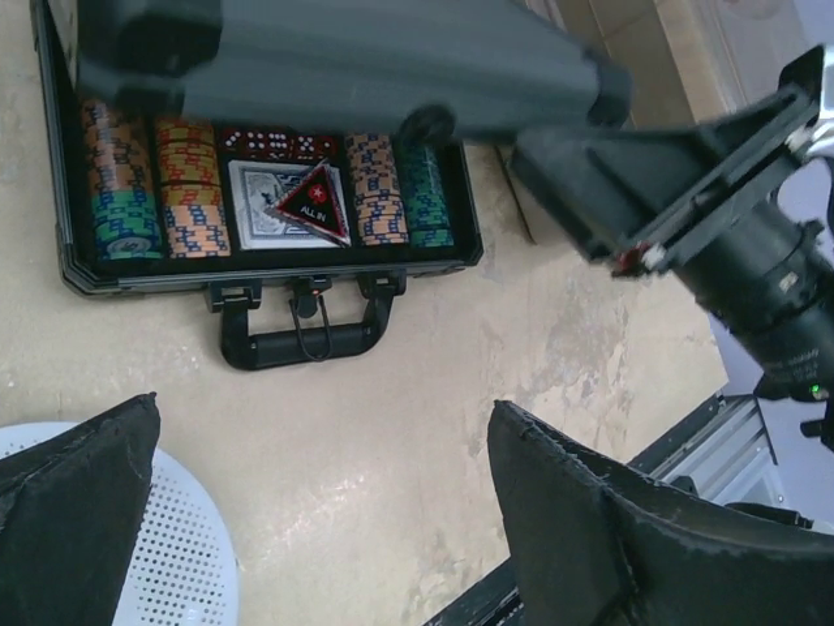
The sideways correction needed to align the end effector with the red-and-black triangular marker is 2.4 cm to the left.
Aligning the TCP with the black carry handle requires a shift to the left.
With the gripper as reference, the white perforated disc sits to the left.
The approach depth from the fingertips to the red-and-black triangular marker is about 25.1 cm.
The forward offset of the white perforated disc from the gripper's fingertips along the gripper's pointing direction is 1.5 cm.
